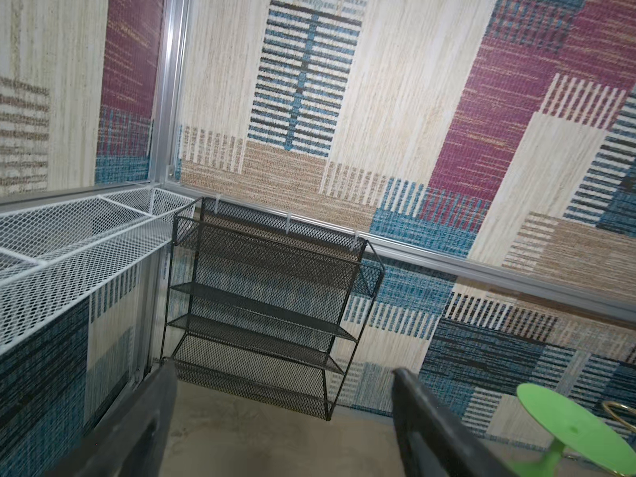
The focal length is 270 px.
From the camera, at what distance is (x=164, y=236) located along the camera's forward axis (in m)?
0.368

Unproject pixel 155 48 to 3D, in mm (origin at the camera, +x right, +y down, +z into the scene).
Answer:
(-264, -288, 395)

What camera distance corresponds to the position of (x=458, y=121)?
0.514m

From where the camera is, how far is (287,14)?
44.0 cm

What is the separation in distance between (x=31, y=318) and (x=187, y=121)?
1.313 feet

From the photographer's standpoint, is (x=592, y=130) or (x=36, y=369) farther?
(x=592, y=130)

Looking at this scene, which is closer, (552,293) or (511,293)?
(552,293)

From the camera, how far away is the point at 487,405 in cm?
71.4

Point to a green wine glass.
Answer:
[573,429]

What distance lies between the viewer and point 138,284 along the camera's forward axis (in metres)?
0.513

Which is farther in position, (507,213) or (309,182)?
(507,213)

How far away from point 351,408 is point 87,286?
2.072 feet

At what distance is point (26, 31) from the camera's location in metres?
0.202

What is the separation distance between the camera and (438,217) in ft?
1.864

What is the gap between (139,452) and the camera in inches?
2.85

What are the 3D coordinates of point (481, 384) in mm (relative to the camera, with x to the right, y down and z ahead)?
(382, 324, 698)

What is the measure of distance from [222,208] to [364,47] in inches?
14.29

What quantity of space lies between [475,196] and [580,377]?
511mm
